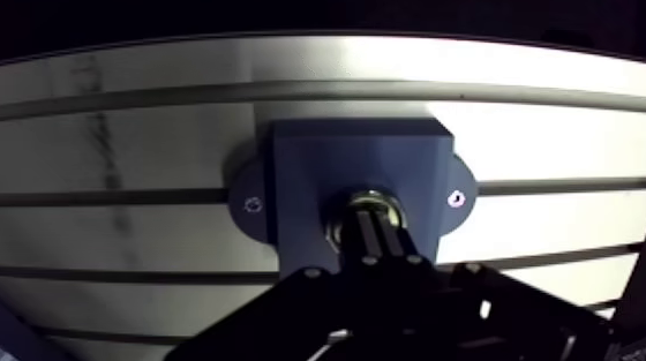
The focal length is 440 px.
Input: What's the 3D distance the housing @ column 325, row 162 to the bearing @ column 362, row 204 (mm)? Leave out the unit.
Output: 23
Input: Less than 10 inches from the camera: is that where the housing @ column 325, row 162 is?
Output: yes
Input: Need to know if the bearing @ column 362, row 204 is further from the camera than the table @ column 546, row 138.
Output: no
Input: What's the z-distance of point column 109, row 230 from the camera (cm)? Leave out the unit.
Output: 21.1
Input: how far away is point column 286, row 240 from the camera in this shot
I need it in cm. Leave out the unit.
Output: 19.1
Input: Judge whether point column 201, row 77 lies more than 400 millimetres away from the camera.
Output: no
